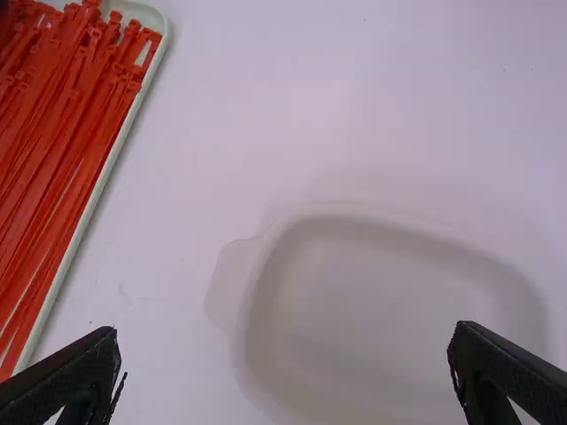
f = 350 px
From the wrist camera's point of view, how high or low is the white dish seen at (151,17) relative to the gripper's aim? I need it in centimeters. 10.1 up
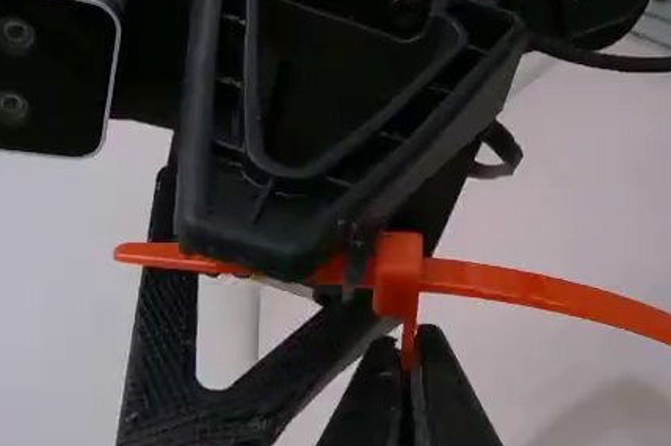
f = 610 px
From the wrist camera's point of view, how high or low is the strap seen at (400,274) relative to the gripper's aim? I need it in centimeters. 1.9 up
